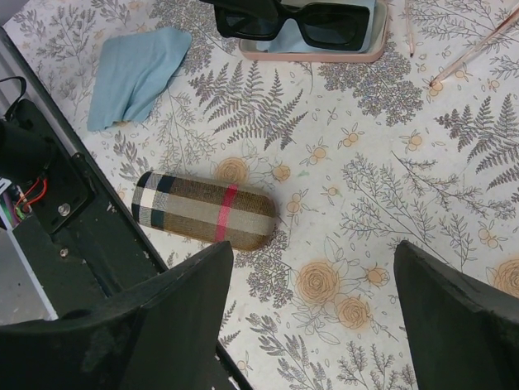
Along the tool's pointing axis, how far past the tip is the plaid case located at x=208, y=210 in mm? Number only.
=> 127
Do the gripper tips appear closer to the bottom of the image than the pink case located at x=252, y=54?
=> yes
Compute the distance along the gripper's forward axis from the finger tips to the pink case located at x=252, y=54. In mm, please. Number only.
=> 305
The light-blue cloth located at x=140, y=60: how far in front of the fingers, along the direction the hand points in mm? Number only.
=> 345
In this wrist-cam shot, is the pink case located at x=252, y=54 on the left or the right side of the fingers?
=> left
